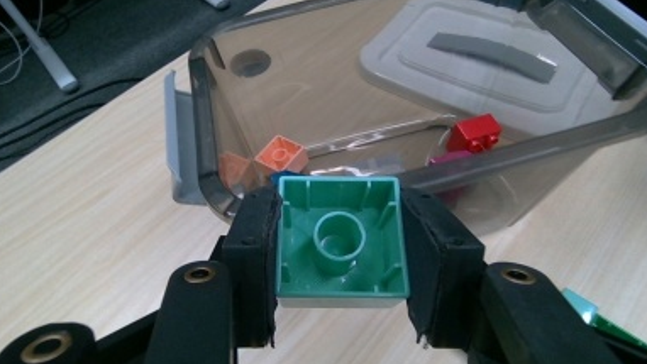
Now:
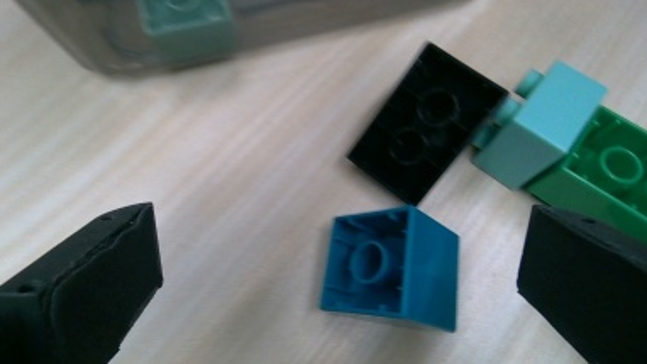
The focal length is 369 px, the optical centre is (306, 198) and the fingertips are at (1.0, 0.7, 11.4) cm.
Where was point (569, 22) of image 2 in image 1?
[580, 238]
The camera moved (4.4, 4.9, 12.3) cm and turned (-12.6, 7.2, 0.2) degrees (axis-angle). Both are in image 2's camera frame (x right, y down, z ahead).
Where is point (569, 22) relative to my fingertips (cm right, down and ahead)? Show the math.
Match in image 1: (580, 238)
Lens distortion: small
With the camera's turn undone = (580, 238) rotated by (12.6, -7.2, -0.2) degrees = (514, 156)
Shift in y = 156 - 22 = 134 px
Pixels from centre = 156 - 198 = -42 px
Depth = (focal length × move down - pixels from centre × move ahead) / shift = (369 × 4.9 - (-42) × 12.3) / 134 = (1808.1 - (-516.6)) / 134 = 2324.7 / 134 = 17.3 cm
Right of the camera ≈ 12.5 cm
Down from the camera ≈ -8.4 cm
Offset = (right, down, depth) - fingertips = (12.5, -8.4, 17.3) - (1.0, 0.7, 11.4) = (11.5, -9.1, 5.9) cm
Between the fingers? no
